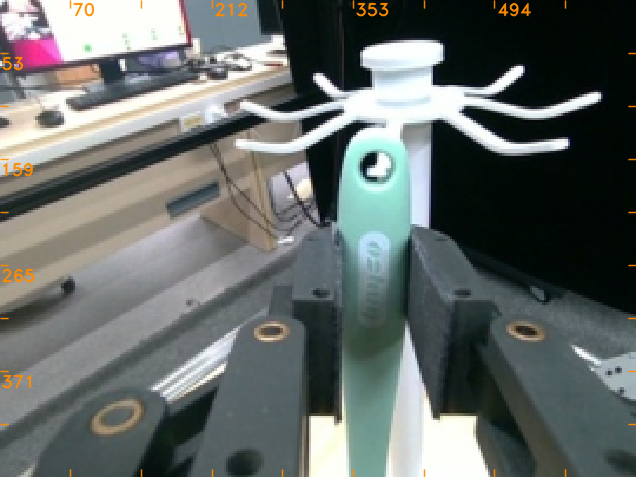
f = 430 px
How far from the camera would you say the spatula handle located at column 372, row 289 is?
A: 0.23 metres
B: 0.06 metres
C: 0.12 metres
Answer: C: 0.12 metres
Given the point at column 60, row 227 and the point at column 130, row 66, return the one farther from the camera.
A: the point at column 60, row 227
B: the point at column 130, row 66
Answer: B: the point at column 130, row 66
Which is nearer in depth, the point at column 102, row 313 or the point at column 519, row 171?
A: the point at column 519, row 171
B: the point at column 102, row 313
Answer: A: the point at column 519, row 171
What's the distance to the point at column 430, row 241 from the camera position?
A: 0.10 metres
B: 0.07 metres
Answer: A: 0.10 metres
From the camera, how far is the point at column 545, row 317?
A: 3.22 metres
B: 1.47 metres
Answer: B: 1.47 metres
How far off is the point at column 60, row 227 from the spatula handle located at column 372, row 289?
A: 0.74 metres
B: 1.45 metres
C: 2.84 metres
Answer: B: 1.45 metres
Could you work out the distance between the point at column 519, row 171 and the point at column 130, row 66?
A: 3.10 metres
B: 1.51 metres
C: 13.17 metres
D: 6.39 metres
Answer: B: 1.51 metres
